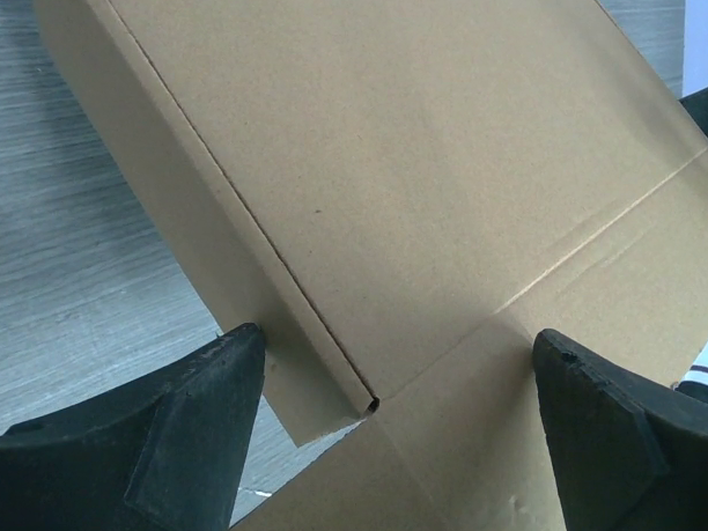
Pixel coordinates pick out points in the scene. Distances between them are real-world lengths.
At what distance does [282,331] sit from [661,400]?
9.2cm

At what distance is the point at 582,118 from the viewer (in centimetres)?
20.6

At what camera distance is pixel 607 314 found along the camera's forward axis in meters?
0.17

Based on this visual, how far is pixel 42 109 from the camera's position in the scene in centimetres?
22.3

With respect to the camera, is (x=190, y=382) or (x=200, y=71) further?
(x=200, y=71)

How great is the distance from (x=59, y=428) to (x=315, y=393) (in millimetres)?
74

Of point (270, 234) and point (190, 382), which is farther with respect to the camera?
point (270, 234)

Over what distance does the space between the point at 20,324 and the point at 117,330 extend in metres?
0.04

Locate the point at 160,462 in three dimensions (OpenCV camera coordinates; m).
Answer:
(-0.032, 0.033, 0.087)

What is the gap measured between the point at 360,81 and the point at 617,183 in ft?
0.38

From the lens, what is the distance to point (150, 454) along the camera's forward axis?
84mm

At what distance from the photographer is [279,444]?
12.60 inches

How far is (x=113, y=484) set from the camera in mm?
74

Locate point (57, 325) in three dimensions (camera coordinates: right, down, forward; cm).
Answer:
(-13.3, 2.7, 23.8)

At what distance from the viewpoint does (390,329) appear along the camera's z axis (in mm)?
132

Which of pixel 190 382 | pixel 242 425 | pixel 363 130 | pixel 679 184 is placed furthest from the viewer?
pixel 679 184

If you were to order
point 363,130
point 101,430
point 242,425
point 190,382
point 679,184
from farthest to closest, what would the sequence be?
point 679,184, point 363,130, point 242,425, point 190,382, point 101,430

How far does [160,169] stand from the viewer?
0.533ft

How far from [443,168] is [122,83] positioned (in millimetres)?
100

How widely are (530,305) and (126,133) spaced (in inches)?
5.66

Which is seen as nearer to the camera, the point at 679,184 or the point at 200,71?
the point at 200,71

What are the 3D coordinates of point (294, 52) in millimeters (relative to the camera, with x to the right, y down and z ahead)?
(-18, -66, 157)

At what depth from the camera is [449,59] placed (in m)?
0.18
